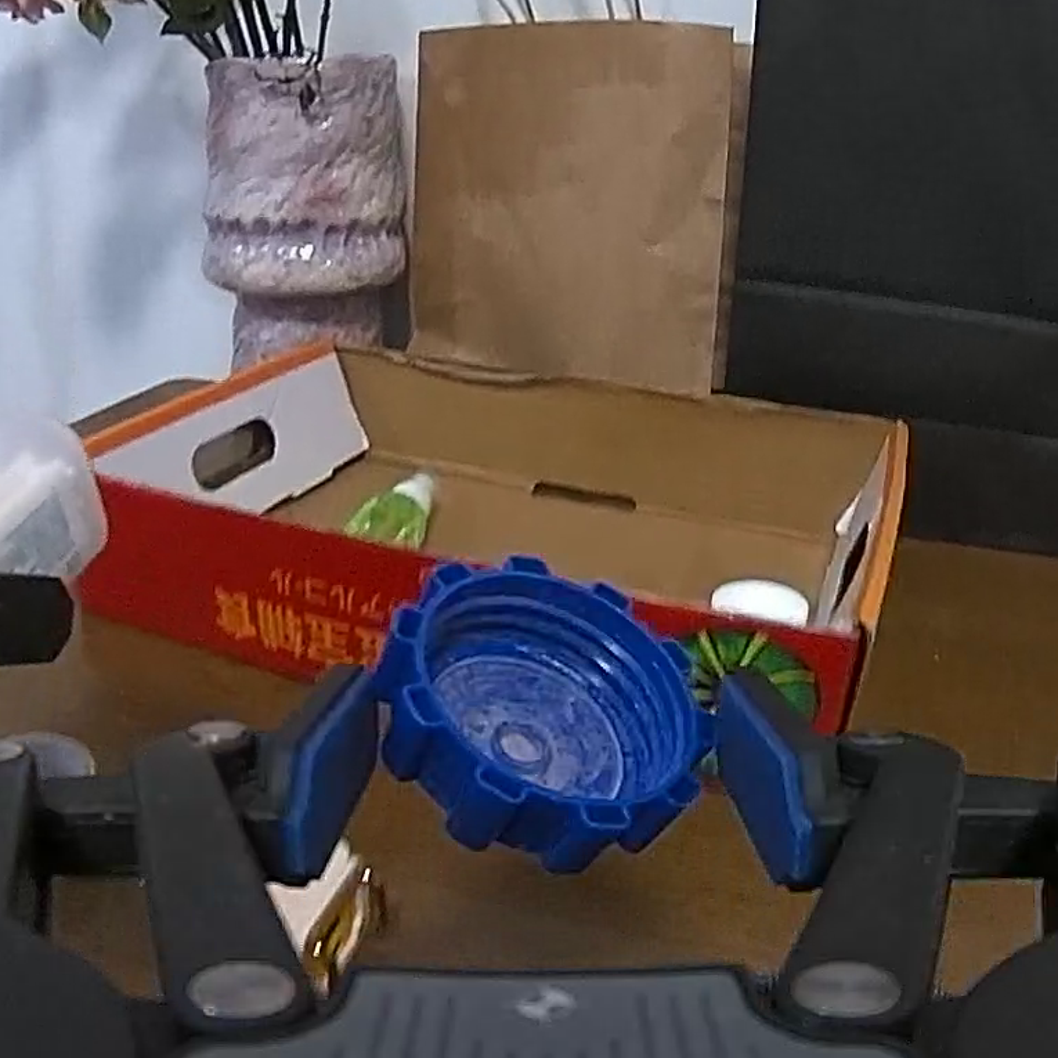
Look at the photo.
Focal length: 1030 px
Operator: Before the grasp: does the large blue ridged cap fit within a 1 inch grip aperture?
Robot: Nope.
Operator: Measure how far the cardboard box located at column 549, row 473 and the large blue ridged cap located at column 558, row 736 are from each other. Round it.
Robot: 17 inches.
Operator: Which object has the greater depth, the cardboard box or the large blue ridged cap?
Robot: The cardboard box.
